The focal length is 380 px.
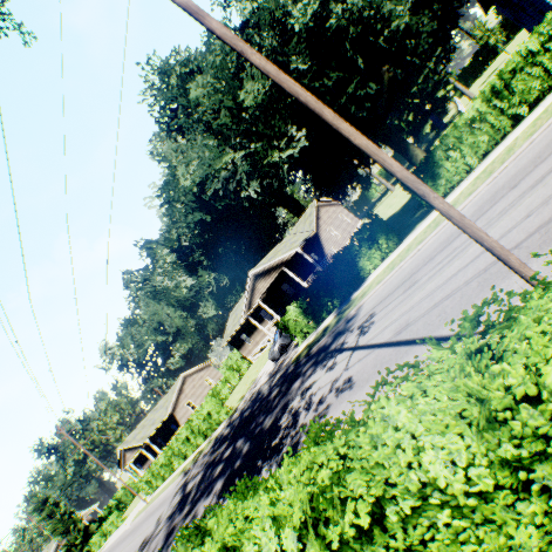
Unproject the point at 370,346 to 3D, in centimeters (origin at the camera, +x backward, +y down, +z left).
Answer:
(-1217, 227, -306)

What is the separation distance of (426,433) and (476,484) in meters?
0.52

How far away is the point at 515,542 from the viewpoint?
260cm

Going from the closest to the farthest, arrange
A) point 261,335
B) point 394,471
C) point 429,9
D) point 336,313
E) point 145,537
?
point 394,471 → point 429,9 → point 336,313 → point 145,537 → point 261,335

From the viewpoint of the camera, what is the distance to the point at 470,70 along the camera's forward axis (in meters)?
62.1

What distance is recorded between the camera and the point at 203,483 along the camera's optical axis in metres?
20.6

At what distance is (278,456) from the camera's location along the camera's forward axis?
12.6 metres

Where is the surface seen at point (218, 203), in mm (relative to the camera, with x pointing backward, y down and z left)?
(-49272, -9606, 7606)

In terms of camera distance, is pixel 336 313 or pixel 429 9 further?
pixel 336 313

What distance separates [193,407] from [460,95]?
6985 cm

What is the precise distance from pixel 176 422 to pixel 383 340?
4725 cm

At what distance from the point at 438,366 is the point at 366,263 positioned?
1762 cm

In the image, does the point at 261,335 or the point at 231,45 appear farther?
the point at 261,335

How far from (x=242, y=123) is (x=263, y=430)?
44.3 feet

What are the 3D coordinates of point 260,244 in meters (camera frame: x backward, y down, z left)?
(-61.77, -5.26, 2.56)

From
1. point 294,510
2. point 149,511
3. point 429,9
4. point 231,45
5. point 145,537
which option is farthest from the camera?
point 149,511

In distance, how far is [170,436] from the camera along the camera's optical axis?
177 feet

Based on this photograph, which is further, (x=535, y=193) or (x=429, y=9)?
(x=429, y=9)

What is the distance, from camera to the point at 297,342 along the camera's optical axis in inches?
1082

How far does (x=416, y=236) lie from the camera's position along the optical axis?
56.6ft

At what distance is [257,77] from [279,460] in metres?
13.8

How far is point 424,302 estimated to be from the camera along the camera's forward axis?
1069 centimetres

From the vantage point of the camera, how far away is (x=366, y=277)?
2178 centimetres
